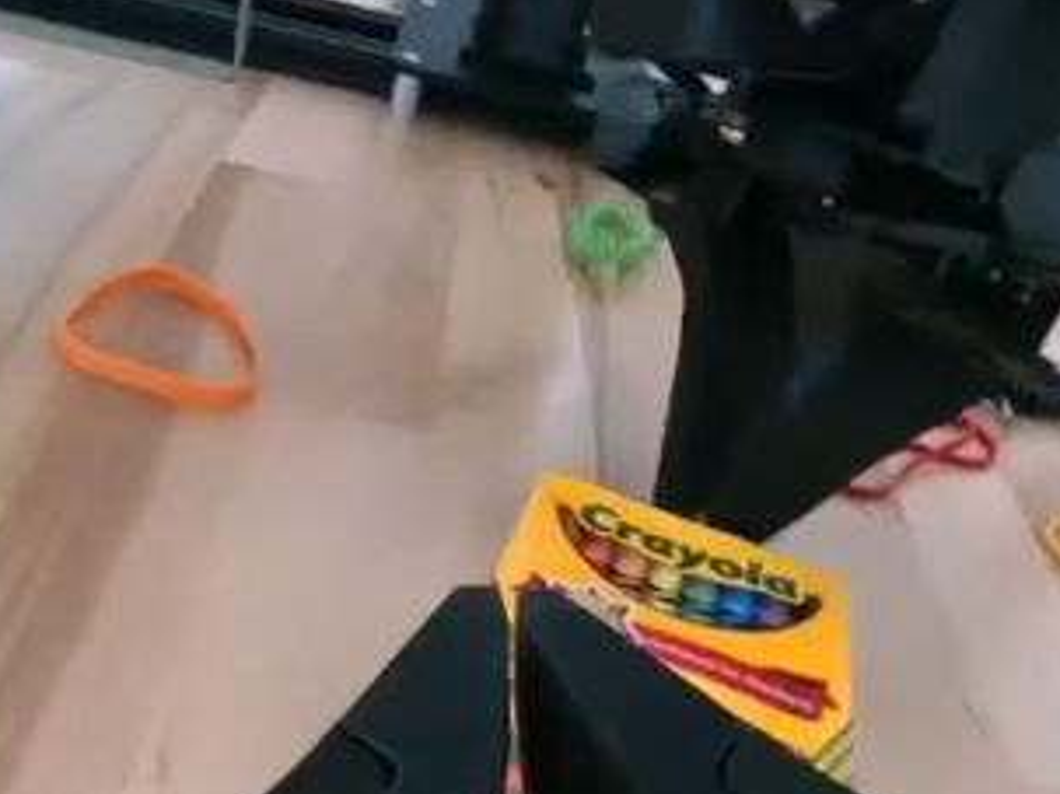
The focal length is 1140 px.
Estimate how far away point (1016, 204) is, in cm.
19.3
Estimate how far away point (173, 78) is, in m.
0.49
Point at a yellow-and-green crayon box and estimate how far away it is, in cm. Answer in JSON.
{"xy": [725, 610], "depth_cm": 22.7}
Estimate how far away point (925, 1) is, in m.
0.22
